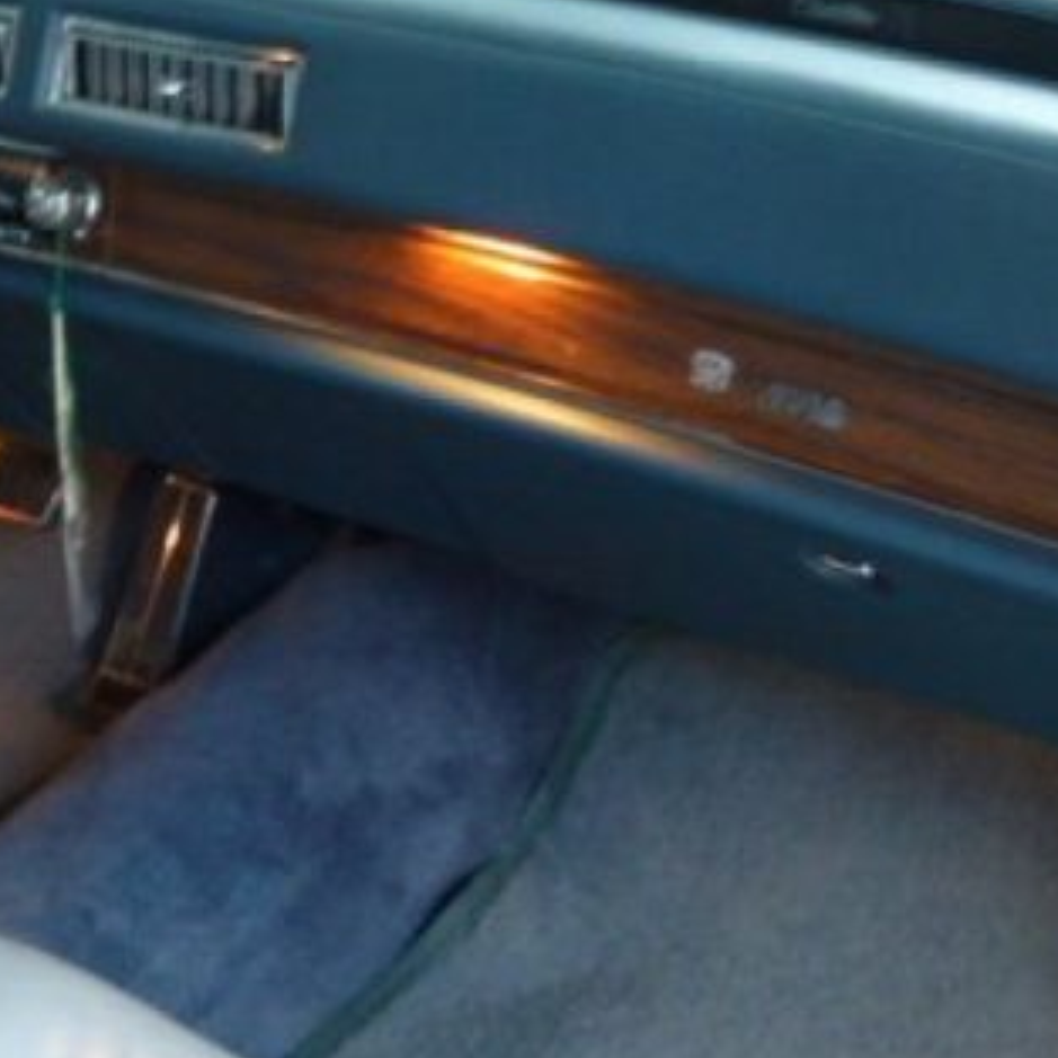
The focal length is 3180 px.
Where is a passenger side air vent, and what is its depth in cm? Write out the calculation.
Location: (177, 82)
Edges: (59, 59), (292, 103)
Span in pixels = sqrt((292 - 59)^2 + (103 - 59)^2) = 237 px
Actual span ≈ 13.1 cm
Depth = focal length * actual span / span in pixels = 3180 * 13.1 / 237 = 175.8 cm
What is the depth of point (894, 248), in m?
1.513
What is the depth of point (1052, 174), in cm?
146.1
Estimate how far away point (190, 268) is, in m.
1.834
